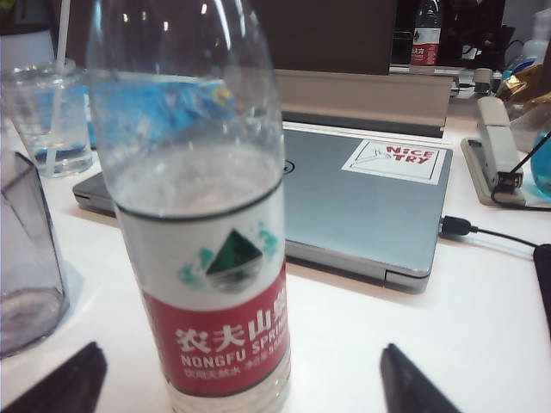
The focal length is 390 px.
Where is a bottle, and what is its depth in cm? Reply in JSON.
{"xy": [186, 116], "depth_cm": 11.4}
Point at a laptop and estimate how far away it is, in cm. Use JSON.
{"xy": [364, 198], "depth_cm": 33.6}
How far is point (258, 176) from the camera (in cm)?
12.8
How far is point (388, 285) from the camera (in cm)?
27.2
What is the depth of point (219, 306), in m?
0.14
